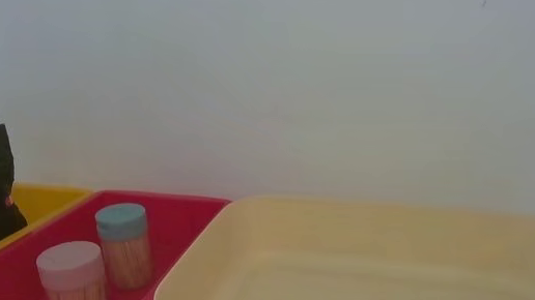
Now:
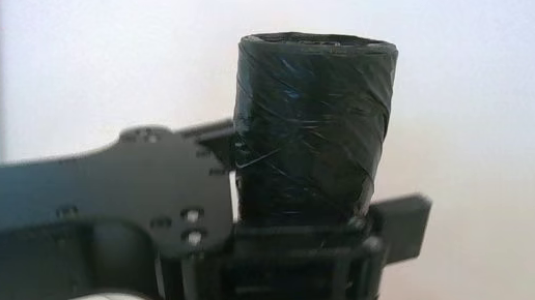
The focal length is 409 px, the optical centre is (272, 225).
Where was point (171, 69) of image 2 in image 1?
out of view
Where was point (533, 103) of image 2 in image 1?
out of view
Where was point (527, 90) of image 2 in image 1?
out of view
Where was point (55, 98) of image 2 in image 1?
out of view
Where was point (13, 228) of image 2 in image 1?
out of view
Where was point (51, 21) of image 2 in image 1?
out of view
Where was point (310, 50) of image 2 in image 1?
out of view
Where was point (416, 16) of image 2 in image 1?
out of view
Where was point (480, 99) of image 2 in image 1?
out of view
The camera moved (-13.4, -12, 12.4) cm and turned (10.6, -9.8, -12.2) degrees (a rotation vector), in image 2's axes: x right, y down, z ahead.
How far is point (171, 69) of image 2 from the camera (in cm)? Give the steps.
In image 1: out of view, so can't triangulate
Estimated depth ≈ 50.8 cm
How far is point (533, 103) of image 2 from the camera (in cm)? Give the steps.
In image 1: out of view, so can't triangulate
Estimated depth ≈ 34.4 cm
